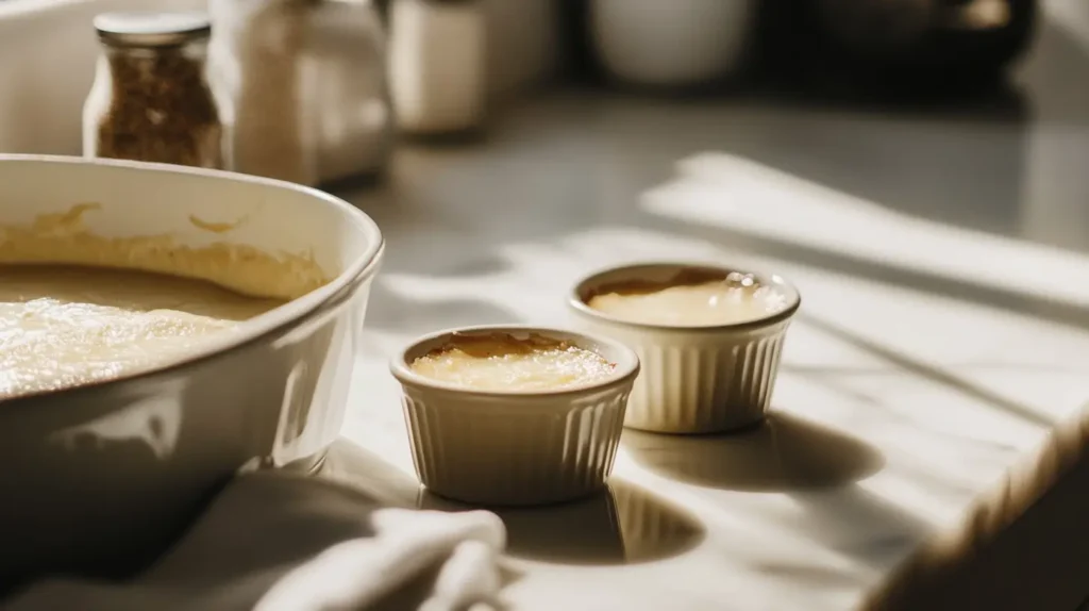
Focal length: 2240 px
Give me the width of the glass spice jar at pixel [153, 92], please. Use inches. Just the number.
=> 2.4
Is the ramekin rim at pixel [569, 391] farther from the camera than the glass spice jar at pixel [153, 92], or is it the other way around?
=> glass spice jar
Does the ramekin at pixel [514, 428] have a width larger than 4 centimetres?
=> Yes.
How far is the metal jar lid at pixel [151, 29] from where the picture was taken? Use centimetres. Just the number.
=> 105.7
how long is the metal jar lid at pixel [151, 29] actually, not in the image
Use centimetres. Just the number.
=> 5.5
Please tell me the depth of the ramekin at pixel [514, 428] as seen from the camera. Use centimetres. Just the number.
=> 80.2
